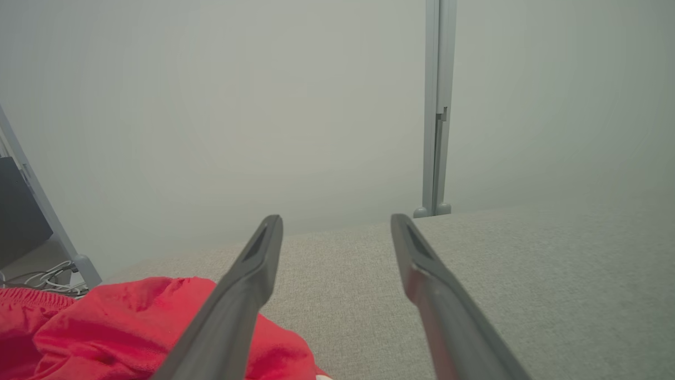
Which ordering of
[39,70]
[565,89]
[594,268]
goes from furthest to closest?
[565,89] → [39,70] → [594,268]

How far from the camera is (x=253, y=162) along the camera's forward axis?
65.7cm

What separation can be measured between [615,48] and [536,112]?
24.0 centimetres

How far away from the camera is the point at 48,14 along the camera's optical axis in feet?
1.586

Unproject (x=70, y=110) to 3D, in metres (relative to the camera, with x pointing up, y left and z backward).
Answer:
(0.167, 0.561, -0.558)

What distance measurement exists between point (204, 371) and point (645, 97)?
3.588 ft

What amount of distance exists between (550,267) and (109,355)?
15.87 inches

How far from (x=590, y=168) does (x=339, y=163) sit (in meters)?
0.722

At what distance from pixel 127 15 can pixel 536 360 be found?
78.7 centimetres

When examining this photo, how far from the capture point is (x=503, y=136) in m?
0.702

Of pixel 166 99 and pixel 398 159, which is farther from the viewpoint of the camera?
pixel 398 159

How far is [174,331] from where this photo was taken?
0.578 feet

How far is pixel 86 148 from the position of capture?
0.594 metres

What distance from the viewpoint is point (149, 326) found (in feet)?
0.574

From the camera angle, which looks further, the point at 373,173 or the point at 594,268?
the point at 373,173

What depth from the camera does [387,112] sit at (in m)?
0.648

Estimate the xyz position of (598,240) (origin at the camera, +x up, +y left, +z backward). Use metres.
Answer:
(-0.065, -0.334, -0.335)

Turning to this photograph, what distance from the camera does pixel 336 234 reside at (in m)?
0.436

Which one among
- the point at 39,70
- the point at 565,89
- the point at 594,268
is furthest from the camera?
the point at 565,89

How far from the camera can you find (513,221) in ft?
1.341

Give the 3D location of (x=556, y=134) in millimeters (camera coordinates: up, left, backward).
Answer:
(148, -584, -706)

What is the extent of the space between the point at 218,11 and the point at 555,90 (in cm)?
79.6

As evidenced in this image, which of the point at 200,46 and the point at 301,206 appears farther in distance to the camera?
the point at 301,206
